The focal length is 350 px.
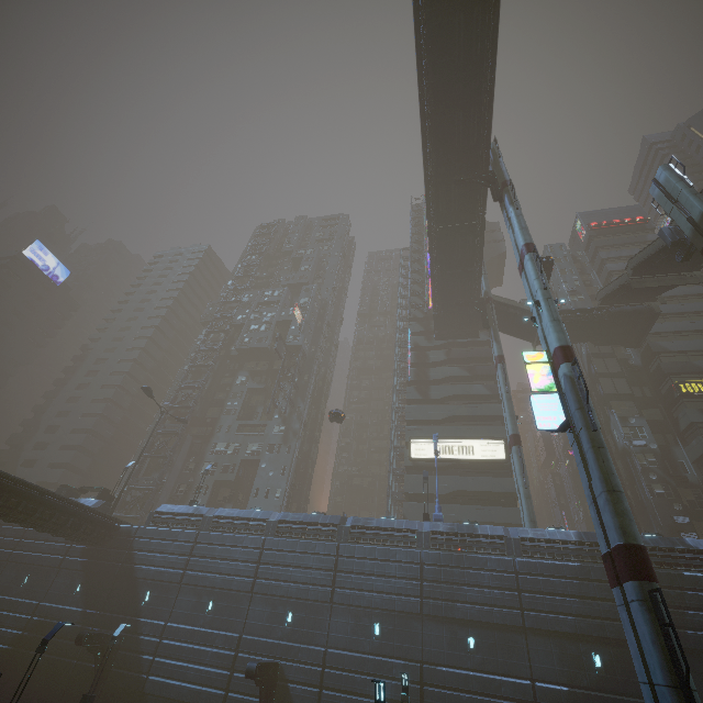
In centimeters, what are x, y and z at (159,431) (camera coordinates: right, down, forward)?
(-2825, 1174, 5181)

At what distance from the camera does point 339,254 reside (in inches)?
3019

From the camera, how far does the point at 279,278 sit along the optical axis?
7531cm

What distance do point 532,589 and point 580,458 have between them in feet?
39.3

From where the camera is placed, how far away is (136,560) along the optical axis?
28469mm

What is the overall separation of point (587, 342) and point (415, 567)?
36.4 metres

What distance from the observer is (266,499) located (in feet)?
145

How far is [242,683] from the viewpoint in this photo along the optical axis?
22016 mm

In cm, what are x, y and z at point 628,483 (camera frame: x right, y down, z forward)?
(2811, 1342, 3562)

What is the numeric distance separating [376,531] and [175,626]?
15585 mm

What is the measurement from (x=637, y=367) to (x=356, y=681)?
44.3 m

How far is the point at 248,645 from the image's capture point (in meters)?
23.2

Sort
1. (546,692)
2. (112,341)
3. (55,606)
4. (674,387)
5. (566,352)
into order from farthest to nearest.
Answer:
(112,341) > (674,387) > (55,606) > (546,692) > (566,352)

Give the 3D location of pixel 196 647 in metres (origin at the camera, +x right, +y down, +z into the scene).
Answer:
(-10.52, 20.04, 23.80)

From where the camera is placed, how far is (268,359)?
60.2 m

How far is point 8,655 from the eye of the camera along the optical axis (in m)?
26.0

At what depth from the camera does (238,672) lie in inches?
889

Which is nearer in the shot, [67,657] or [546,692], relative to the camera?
[546,692]

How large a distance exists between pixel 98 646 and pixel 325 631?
15102 millimetres

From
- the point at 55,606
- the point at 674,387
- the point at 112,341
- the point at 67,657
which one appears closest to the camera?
the point at 67,657

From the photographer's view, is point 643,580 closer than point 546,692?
Yes

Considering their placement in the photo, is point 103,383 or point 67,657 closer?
point 67,657

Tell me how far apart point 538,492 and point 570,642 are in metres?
57.8
